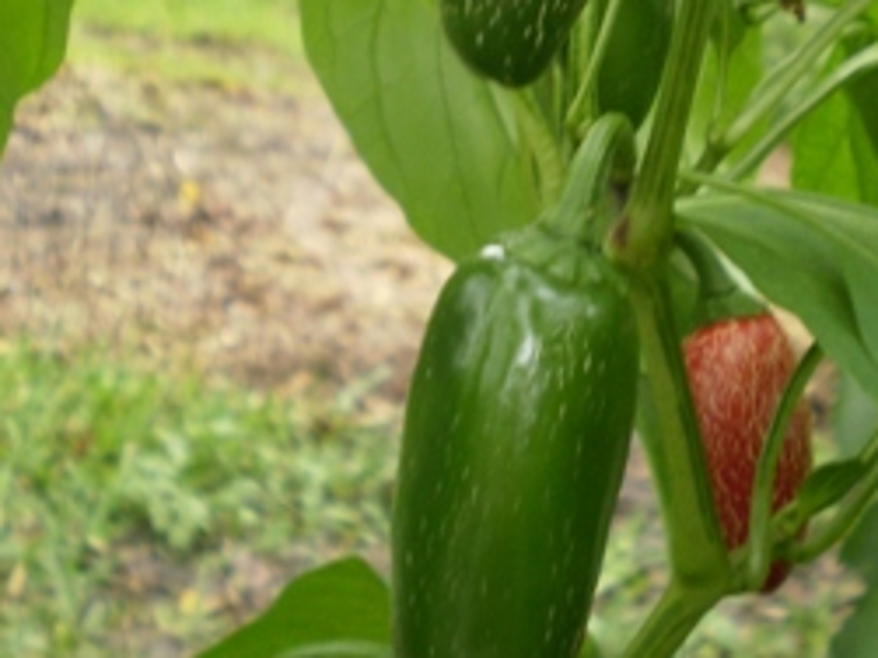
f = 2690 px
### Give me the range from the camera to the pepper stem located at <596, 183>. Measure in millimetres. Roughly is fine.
369 millimetres

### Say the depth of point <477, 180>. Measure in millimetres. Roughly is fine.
497 millimetres

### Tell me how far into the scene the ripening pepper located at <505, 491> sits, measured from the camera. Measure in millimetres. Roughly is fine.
344 millimetres

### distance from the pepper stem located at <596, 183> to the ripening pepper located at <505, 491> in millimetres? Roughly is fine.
47 millimetres

